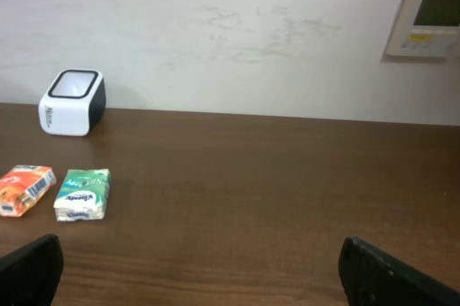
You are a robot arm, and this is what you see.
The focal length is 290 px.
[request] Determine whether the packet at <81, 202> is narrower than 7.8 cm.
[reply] Yes.
